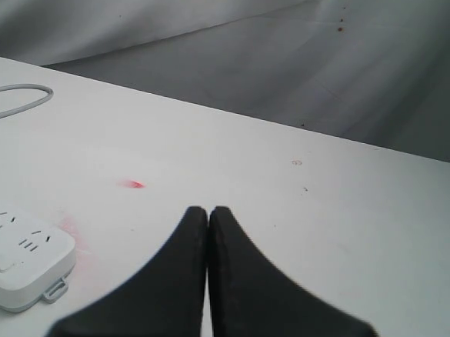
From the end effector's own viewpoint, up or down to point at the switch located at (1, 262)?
Down.
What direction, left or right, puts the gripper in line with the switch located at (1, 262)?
Left.
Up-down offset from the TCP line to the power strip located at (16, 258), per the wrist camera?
Down by 0.101 meters.
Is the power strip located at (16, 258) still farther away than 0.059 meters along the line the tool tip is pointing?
Yes.
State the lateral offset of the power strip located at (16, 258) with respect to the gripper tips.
Left by 0.137 meters.
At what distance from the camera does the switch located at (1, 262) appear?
0.275 meters.
